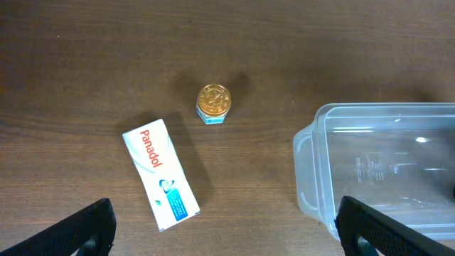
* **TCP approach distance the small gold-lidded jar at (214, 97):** 19.0 cm
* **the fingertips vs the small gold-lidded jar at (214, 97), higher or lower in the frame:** lower
